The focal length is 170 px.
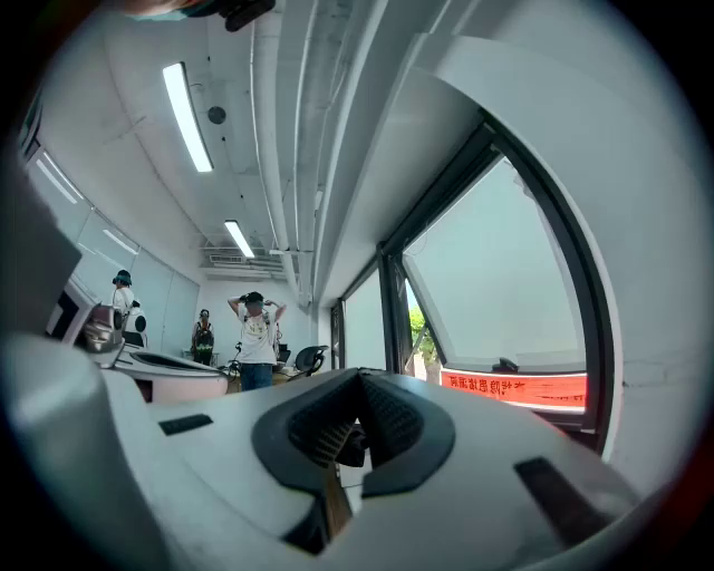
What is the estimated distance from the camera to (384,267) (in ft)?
3.516

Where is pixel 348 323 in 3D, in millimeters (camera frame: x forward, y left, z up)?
(2517, 134, -664)

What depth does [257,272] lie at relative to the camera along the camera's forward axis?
4049mm

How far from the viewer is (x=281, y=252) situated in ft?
5.179

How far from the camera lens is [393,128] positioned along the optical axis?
17.48 inches

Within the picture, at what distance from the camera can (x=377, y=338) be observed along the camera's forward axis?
1.503m

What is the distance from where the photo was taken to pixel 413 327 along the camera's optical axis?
99.6 centimetres

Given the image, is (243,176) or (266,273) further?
(266,273)

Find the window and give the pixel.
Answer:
(503, 301)

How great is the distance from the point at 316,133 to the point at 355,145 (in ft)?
0.618

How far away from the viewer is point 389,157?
556 millimetres

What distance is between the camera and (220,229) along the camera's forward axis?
121.82 inches

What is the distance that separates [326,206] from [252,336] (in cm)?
147.8

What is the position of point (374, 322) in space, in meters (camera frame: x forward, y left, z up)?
(1.594, -0.162, -0.410)

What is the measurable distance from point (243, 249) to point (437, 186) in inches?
145.00

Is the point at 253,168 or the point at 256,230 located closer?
the point at 253,168

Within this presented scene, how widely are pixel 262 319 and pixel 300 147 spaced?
5.423ft
